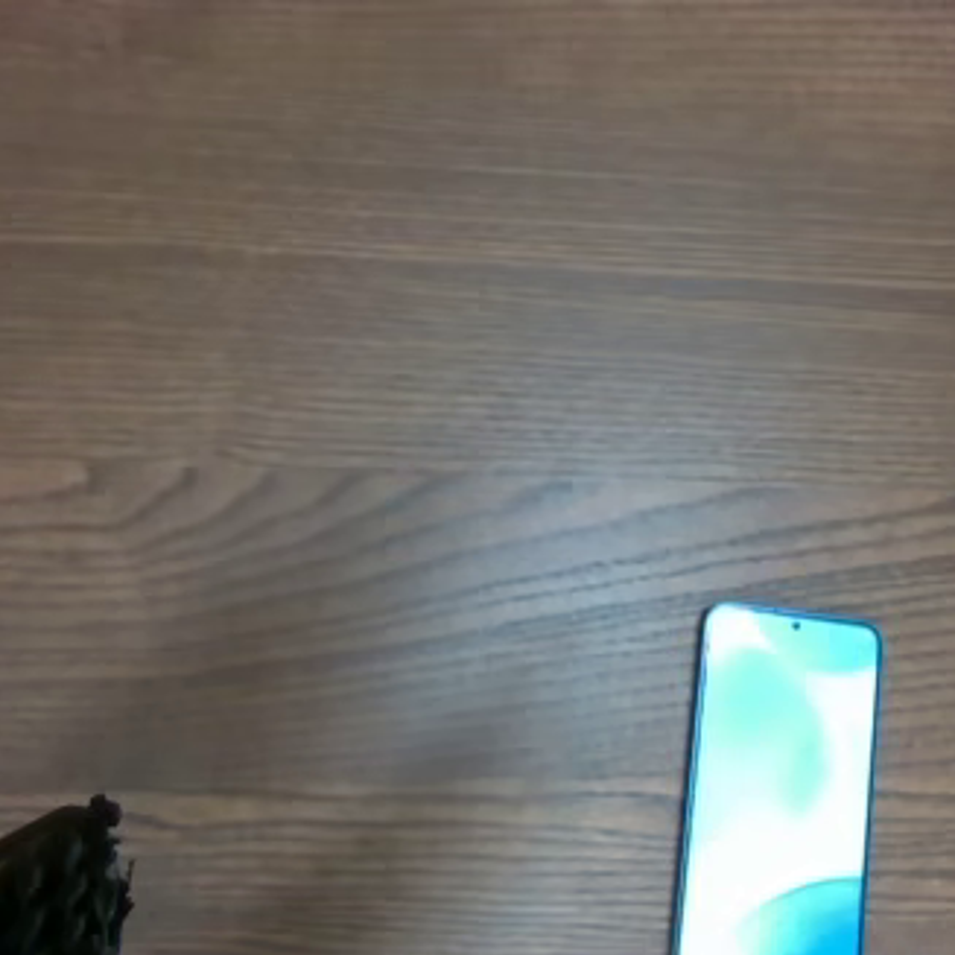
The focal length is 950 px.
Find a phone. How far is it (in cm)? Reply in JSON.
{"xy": [789, 676], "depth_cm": 38.3}
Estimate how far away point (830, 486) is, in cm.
40.8
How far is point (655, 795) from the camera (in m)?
0.375
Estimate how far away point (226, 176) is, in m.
0.387
